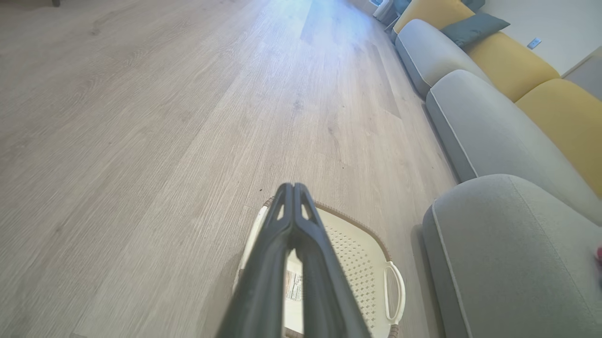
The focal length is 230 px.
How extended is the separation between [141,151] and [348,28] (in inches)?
89.30

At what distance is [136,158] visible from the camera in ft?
1.768

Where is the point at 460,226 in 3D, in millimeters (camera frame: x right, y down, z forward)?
(456, 180, 635)

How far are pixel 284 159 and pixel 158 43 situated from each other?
24.96 inches

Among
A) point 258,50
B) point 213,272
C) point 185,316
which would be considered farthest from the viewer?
point 258,50

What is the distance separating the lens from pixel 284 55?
121.5 cm

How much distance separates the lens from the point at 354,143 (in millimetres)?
1004

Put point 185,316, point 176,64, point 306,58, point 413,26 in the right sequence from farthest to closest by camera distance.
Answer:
point 413,26 > point 306,58 > point 176,64 > point 185,316

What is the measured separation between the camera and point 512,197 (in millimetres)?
561

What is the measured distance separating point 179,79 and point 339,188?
649 millimetres

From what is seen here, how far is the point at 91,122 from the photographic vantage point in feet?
1.780

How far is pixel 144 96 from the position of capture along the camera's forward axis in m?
0.656

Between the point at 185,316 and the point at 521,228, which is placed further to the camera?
the point at 521,228

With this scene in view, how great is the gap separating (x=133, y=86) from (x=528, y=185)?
1.128 metres

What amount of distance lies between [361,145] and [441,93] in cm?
101.5

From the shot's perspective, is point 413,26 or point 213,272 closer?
point 213,272

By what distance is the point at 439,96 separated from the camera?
1.607m

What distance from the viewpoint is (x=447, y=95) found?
1.536 metres

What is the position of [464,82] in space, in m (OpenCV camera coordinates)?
(1.073, -0.517, 1.446)

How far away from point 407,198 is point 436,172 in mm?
386

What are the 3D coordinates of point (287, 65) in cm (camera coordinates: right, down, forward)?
(-5.5, -49.2, 116.3)

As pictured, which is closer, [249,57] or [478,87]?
[249,57]

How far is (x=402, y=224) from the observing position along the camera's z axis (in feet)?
2.685
